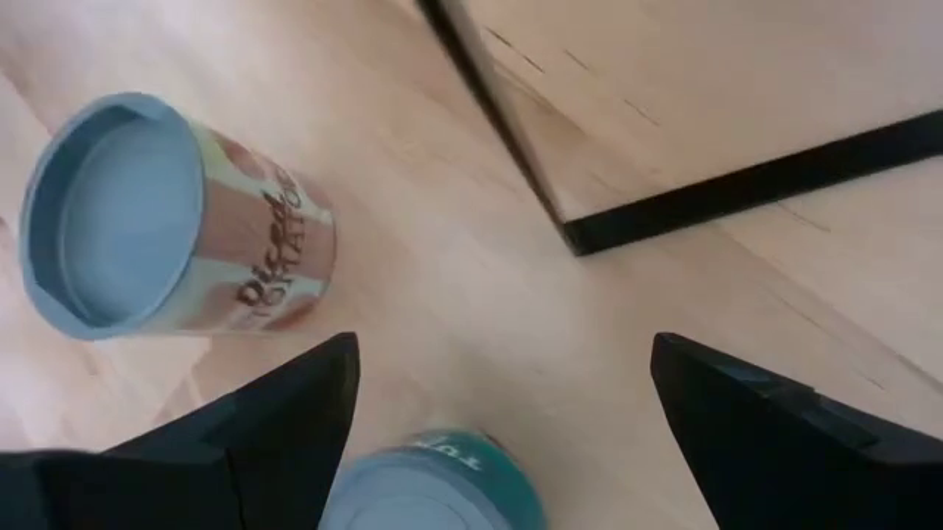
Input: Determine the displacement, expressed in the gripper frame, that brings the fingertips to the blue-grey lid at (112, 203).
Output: The hand-frame displacement from the fingertips to the blue-grey lid at (112, 203) is 10.7 cm to the left, 2.7 cm up and 3.1 cm forward.
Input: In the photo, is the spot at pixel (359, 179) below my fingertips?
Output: No.
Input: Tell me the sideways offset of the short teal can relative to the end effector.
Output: The lateral move that lines the hand up with the short teal can is 1.6 cm to the left.
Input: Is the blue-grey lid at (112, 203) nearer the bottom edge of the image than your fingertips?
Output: No.
